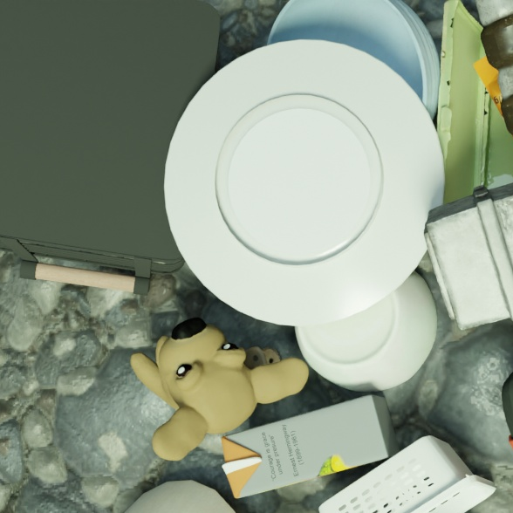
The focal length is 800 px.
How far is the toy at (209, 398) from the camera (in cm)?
62.8
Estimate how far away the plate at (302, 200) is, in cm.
57.9
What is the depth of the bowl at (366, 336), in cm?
63.1
